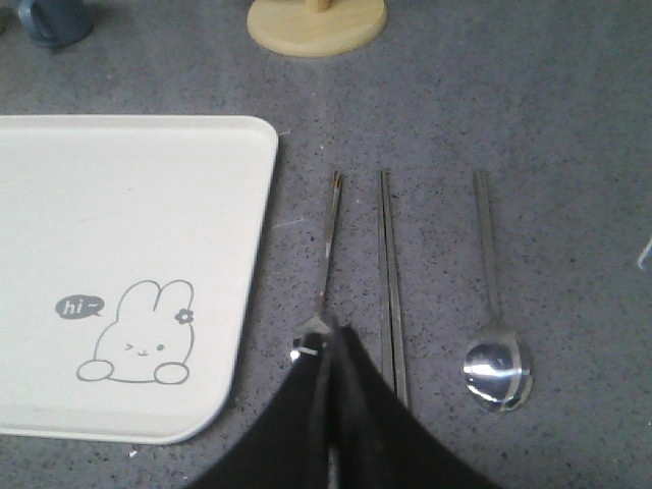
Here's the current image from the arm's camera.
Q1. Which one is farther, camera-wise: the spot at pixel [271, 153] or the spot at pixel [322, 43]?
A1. I'd go with the spot at pixel [322, 43].

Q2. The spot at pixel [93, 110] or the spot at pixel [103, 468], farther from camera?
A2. That would be the spot at pixel [93, 110].

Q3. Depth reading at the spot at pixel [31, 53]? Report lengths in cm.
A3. Approximately 53.2 centimeters.

